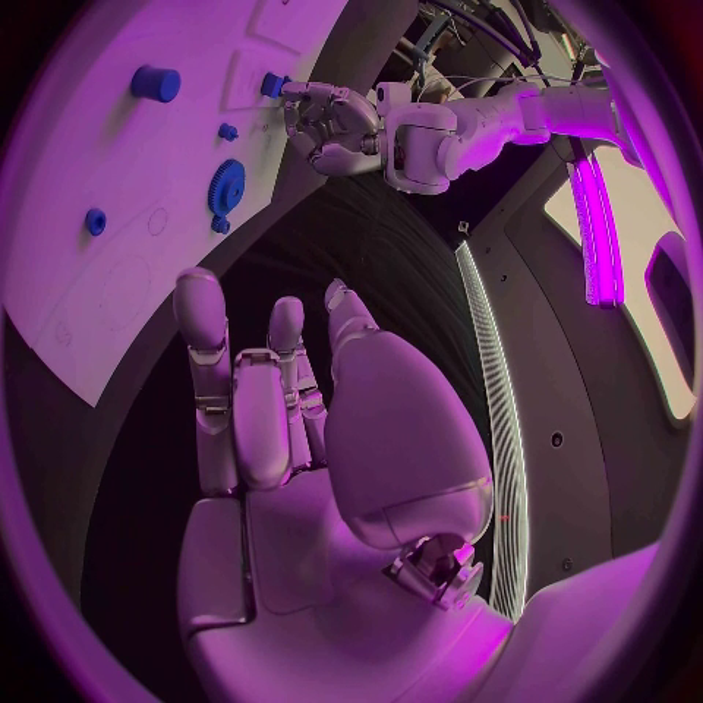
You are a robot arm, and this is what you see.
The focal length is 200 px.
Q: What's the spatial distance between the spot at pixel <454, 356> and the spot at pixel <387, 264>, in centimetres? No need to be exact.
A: 70
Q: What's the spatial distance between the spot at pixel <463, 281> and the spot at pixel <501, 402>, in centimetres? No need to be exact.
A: 132
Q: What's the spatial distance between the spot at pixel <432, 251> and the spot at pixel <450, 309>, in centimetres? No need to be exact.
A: 63
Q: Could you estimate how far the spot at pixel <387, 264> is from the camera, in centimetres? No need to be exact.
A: 118
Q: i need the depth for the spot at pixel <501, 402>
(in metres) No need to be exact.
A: 1.27
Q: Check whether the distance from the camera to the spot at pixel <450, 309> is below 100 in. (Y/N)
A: Y
